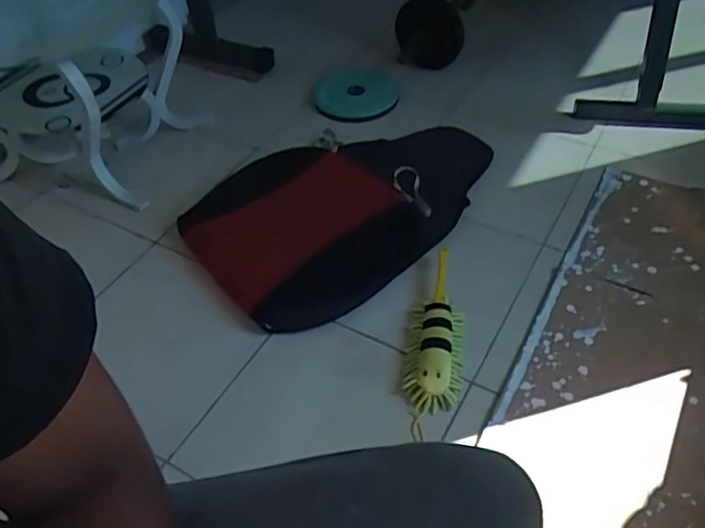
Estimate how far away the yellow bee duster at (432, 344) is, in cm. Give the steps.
Edges: (445, 248), (414, 441)
Actual span ≈ 37.2 cm
Apparent span = √((445 − 414)² + (441 − 248)²) = 195 px
Focal length ≈ 610 px
Distance from the camera = focal length × actual span ÷ apparent span = 610 × 37.2 ÷ 195 = 116.4 cm
